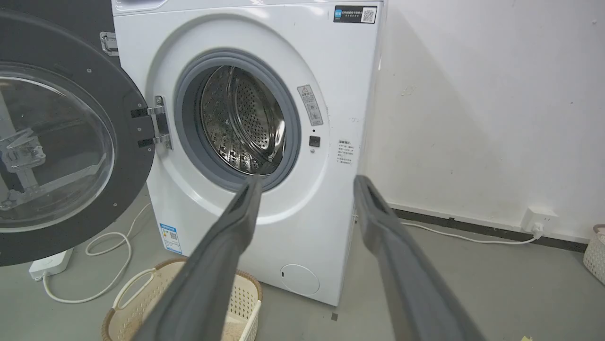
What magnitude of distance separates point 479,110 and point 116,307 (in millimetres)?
1172

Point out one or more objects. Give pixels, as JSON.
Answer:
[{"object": "white cable", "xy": [130, 252]}]

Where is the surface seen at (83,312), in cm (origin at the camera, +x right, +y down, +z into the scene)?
(-59.7, 39.7, 59.9)

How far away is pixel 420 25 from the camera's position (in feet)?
2.475

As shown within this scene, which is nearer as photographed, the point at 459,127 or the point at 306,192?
the point at 306,192

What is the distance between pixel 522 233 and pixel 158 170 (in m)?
1.325

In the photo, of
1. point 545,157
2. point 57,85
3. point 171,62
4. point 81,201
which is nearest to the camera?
point 57,85

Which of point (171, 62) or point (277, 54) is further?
point (171, 62)

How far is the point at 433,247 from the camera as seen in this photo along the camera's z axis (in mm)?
877

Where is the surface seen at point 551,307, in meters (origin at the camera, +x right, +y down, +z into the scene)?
(0.743, 0.416, 0.639)

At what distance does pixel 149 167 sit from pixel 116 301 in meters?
0.308

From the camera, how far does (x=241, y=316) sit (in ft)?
1.903

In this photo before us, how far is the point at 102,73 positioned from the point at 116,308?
1.613ft

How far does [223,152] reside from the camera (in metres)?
0.758

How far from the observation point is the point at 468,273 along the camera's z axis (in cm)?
76.4

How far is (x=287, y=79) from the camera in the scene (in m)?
0.453

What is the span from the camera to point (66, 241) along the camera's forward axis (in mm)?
483

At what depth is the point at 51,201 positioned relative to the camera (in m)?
0.412
